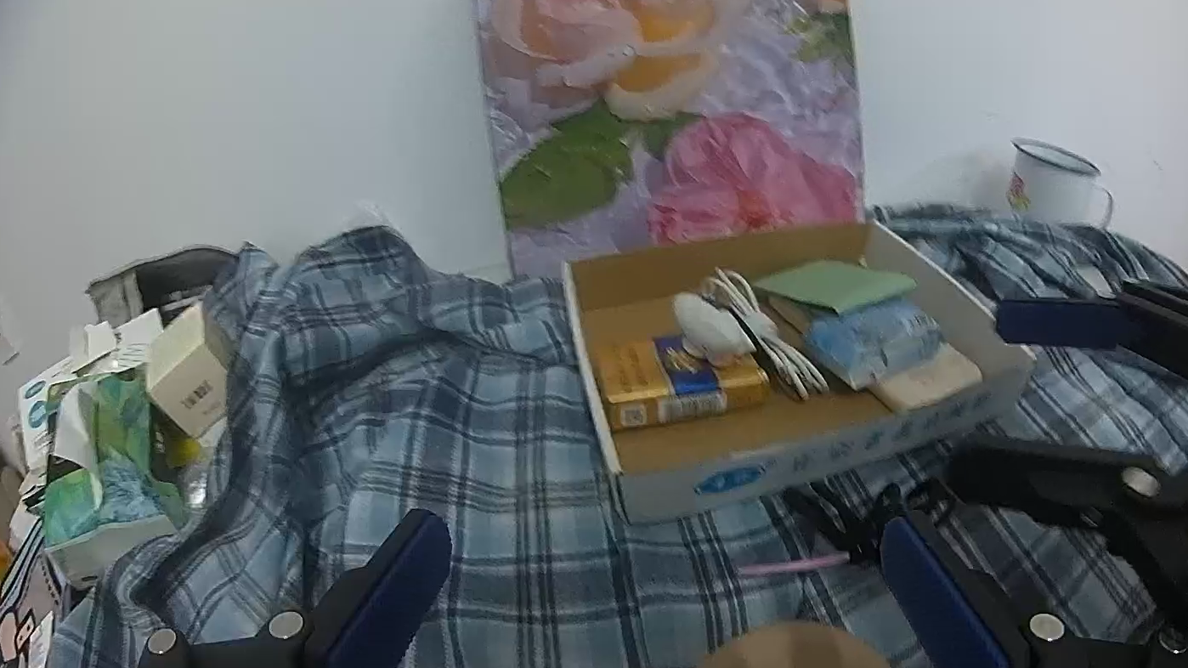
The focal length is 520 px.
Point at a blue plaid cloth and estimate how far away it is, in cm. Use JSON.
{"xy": [386, 385], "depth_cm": 28.9}
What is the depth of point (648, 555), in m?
0.207
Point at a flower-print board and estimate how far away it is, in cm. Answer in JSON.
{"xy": [669, 67], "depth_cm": 34.5}
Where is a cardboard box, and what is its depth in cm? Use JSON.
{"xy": [744, 455], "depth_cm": 20.7}
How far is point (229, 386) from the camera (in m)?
0.239
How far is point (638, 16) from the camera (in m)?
0.326
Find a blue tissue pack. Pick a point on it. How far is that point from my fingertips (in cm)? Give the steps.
Where the fingertips would meet: at (666, 498), depth: about 13.1 cm
Blue tissue pack: at (872, 343), depth: about 27.0 cm
Ahead = object depth - fingertip depth = 27.0 - 13.1 = 13.9 cm
Right of the fingertips: about 11.2 cm
Down from the fingertips: about -4.5 cm
Straight-line distance = sqrt(ahead^2 + right^2 + down^2) = sqrt(13.9^2 + 11.2^2 + (-4.5)^2) = 18.4 cm
